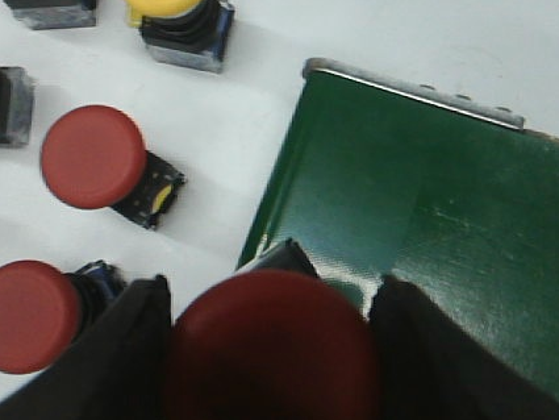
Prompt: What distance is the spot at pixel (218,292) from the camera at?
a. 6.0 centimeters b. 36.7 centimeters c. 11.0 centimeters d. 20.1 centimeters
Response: c. 11.0 centimeters

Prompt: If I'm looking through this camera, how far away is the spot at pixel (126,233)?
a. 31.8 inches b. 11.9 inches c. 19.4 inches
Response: b. 11.9 inches

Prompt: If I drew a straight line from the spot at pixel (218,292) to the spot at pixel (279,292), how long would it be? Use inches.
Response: 0.4 inches

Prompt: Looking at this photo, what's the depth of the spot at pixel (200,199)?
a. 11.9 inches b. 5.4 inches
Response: a. 11.9 inches

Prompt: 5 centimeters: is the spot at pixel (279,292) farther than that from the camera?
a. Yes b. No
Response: a. Yes

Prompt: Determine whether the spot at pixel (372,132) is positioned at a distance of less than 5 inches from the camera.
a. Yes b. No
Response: b. No

